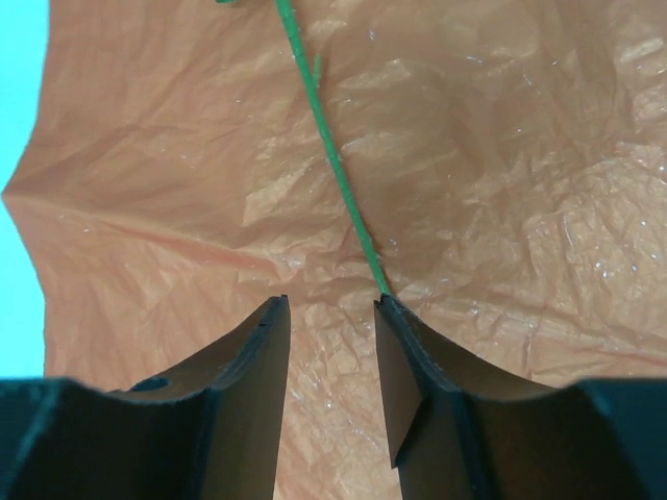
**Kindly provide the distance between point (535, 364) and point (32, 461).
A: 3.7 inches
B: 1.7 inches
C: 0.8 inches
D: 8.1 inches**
D

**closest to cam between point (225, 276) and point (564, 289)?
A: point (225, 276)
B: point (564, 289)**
B

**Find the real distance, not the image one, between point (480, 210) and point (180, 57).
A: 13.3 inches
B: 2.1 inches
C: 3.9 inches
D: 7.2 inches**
D

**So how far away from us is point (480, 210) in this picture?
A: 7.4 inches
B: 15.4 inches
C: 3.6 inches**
A

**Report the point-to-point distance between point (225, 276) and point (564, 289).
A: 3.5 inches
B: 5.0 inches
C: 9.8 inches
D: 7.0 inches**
D

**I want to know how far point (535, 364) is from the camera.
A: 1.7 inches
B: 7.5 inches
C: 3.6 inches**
B

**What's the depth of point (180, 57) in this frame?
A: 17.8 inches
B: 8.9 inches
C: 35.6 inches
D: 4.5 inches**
B

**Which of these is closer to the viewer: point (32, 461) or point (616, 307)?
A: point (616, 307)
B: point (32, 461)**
B

